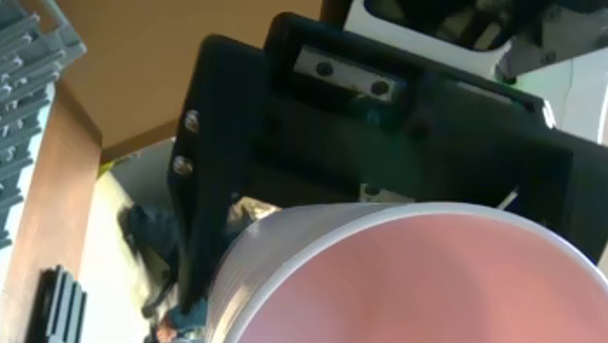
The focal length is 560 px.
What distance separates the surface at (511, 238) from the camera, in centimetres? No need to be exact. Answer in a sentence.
The surface at (511, 238) appears at a camera distance of 12 centimetres.
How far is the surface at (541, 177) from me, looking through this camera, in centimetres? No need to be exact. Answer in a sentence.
The camera is separated from the surface at (541, 177) by 20 centimetres.
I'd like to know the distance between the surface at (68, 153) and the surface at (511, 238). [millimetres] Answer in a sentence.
Going straight from the surface at (68, 153) to the surface at (511, 238) covers 761 millimetres.
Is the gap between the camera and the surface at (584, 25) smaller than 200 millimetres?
No.
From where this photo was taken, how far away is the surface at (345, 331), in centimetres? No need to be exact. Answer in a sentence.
The surface at (345, 331) appears at a camera distance of 15 centimetres.
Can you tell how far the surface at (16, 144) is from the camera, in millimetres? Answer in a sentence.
The surface at (16, 144) appears at a camera distance of 561 millimetres.
